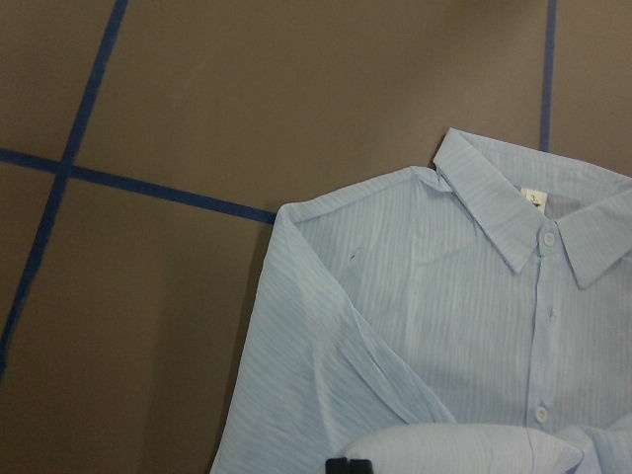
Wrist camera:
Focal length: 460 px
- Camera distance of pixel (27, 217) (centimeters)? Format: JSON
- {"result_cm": 33.8}
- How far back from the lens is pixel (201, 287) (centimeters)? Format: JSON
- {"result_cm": 35.0}
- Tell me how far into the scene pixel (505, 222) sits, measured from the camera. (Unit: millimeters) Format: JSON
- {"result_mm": 409}
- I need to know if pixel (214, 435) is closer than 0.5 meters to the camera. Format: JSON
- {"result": true}
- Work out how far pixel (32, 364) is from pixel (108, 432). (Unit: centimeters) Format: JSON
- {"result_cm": 7.1}
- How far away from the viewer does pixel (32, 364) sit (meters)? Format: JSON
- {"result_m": 0.318}
